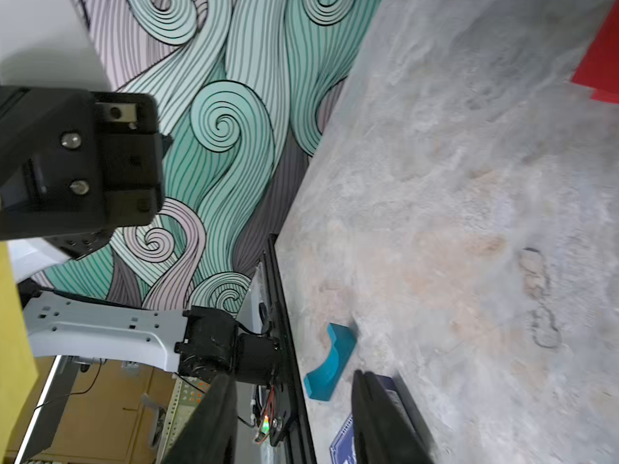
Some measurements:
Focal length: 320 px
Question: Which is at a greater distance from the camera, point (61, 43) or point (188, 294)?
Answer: point (188, 294)

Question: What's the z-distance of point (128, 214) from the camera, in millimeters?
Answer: 175 mm

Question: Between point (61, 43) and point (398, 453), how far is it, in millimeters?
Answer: 208 mm

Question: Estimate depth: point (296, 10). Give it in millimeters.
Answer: 577 mm

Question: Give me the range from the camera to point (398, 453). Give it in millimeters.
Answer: 72 mm

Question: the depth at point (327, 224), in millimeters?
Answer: 491 mm

